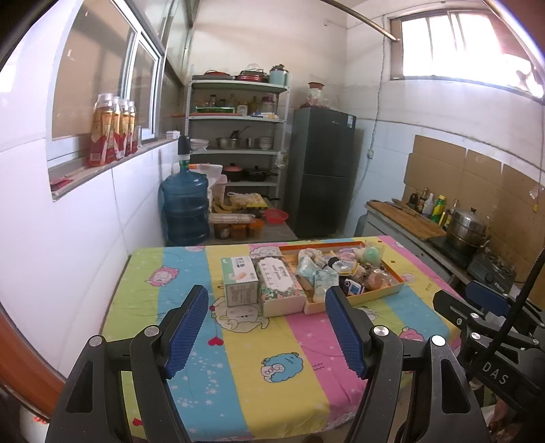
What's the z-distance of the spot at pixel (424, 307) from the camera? That's 42cm.
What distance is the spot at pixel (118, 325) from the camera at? The depth is 31cm.
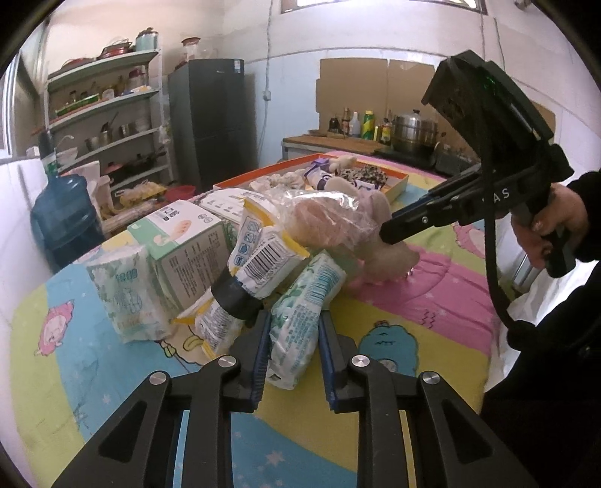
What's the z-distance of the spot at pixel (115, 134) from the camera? That's 129cm.
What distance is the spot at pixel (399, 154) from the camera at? The depth is 99cm.
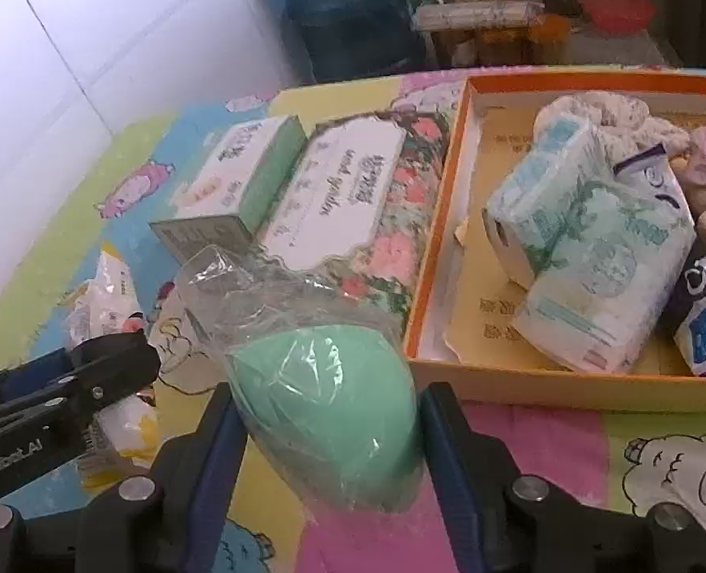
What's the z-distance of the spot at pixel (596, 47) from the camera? That's 88cm.
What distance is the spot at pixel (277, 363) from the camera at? The depth is 10cm.
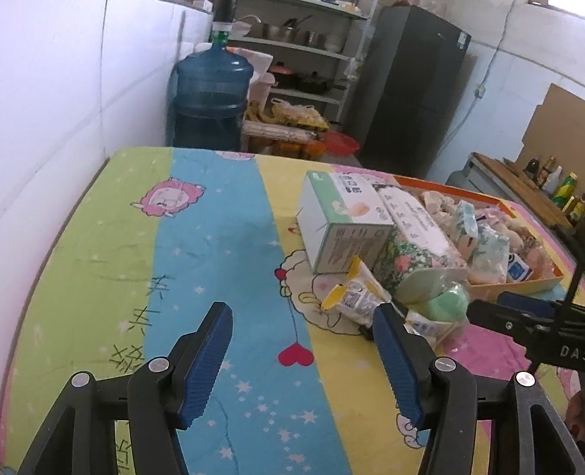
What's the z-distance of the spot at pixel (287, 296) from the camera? That's 25cm.
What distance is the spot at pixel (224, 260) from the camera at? The depth is 27cm.
